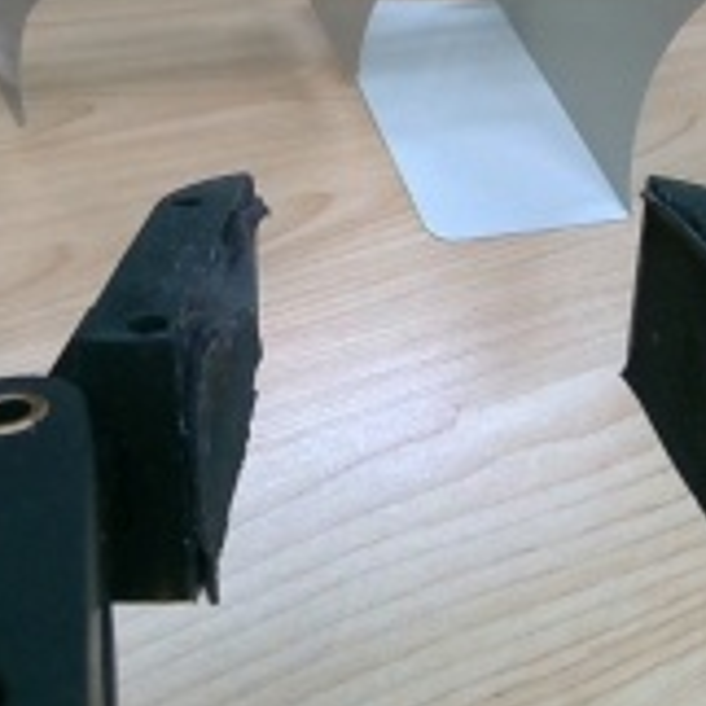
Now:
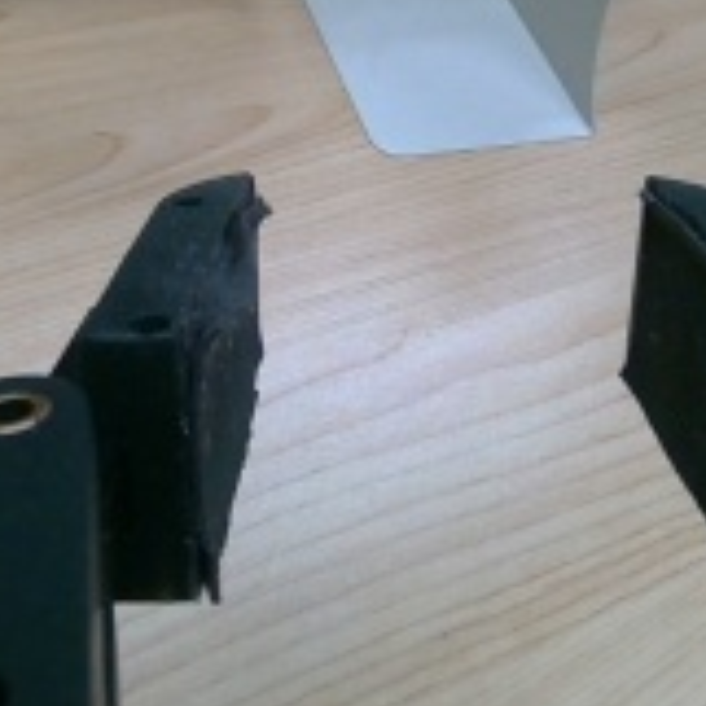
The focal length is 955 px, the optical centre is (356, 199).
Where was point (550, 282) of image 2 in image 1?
[592, 361]
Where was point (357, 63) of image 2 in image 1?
[410, 151]
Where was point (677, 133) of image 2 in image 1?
out of view
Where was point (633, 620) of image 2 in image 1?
[673, 683]
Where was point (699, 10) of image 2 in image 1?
out of view
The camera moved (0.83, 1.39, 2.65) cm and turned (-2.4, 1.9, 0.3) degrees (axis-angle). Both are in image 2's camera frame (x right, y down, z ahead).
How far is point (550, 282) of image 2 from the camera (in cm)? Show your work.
Same point in image 1: (592, 361)
Lens distortion: small
With the camera's turn undone = (592, 361) rotated by (2.4, -1.9, -0.3) degrees = (558, 318)
Parallax in y = 318 - 282 = 36 px
Pixels from centre = 318 - 199 = 119 px
Depth = (focal length * move down - pixels from centre * move ahead) / parallax = (955 * 1.39 - 119 * 2.65) / 36 = (1327.45 - 315.35) / 36 = 1012.1 / 36 = 28.1 cm
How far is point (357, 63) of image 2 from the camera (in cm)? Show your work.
Same point in image 1: (410, 151)
Lens distortion: small
With the camera's turn undone = (410, 151) rotated by (2.4, -1.9, -0.3) degrees = (378, 111)
Parallax in y = 111 - 63 = 48 px
Pixels from centre = 111 - 199 = -88 px
Depth = (focal length * move down - pixels from centre * move ahead) / parallax = (955 * 1.39 - (-88) * 2.65) / 48 = (1327.45 - (-233.2)) / 48 = 1560.65 / 48 = 32.5 cm
